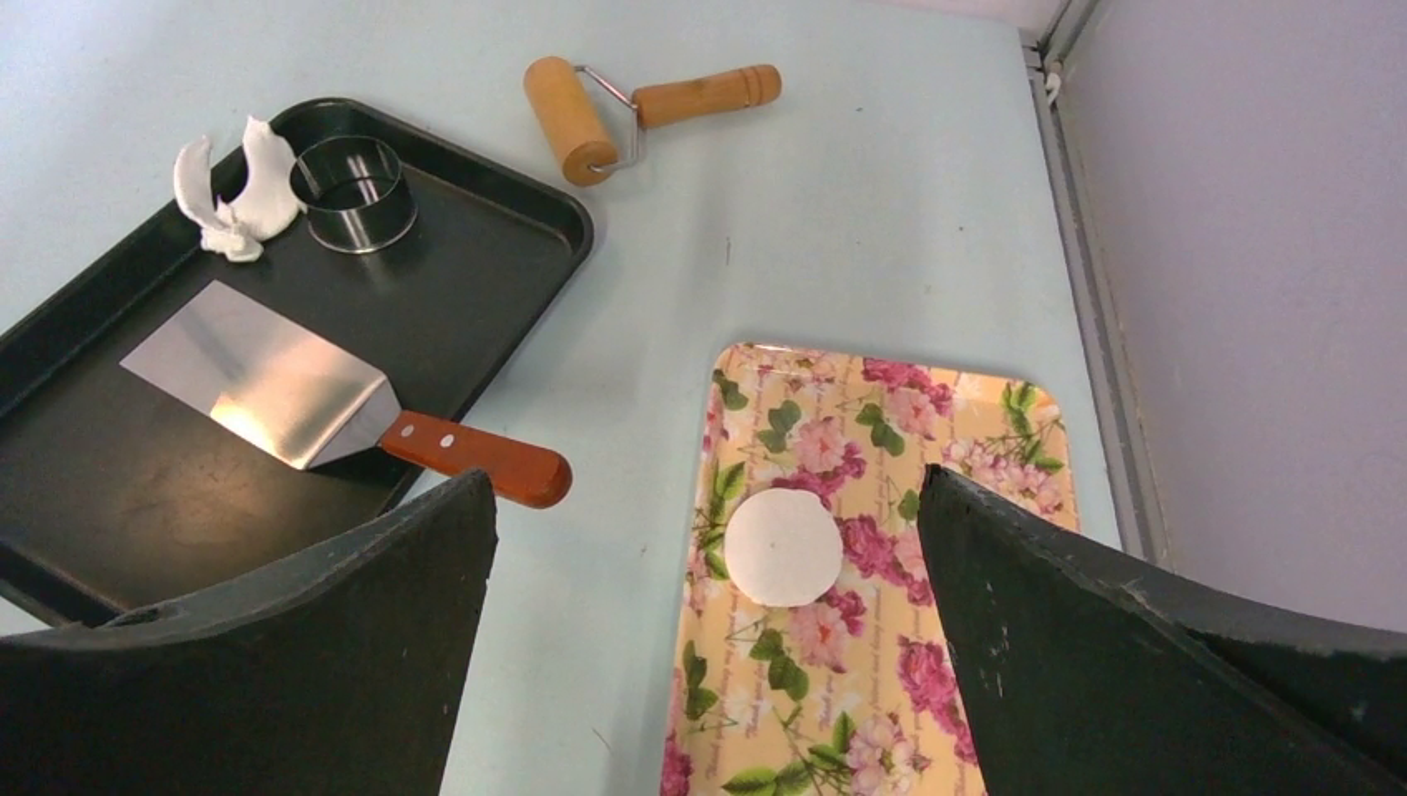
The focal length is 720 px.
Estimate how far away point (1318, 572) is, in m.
0.351
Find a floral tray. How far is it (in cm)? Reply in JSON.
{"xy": [979, 431], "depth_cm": 43.5}
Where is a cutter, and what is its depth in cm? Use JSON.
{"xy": [352, 194], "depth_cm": 48.3}
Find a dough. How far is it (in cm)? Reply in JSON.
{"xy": [783, 548], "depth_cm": 38.4}
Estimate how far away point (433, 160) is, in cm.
49.1
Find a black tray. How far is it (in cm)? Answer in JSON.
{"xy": [133, 498], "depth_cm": 37.4}
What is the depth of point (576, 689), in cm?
35.1
